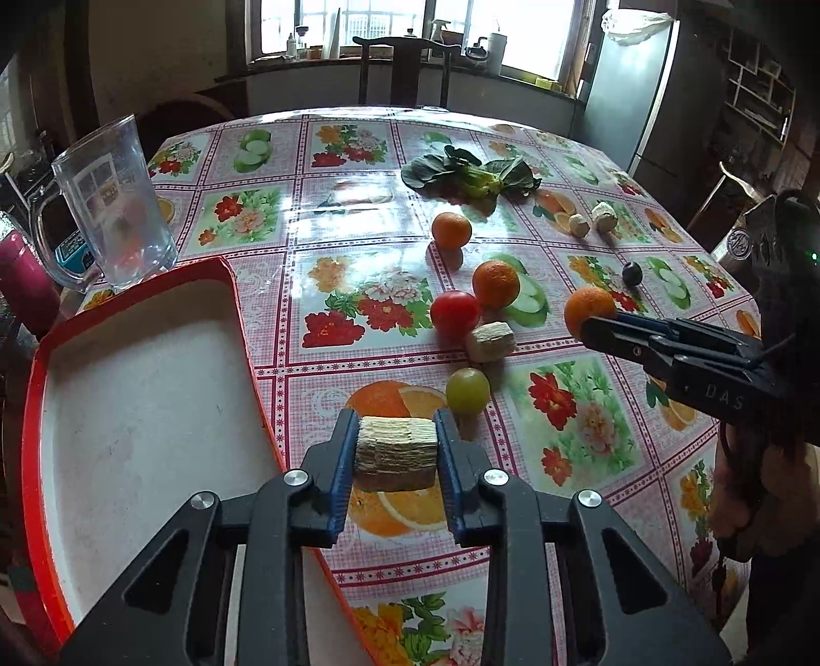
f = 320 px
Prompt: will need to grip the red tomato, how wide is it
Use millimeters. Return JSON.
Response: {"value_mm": 32}

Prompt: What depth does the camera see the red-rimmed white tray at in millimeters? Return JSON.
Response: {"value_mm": 155}

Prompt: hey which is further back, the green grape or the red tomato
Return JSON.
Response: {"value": "red tomato"}

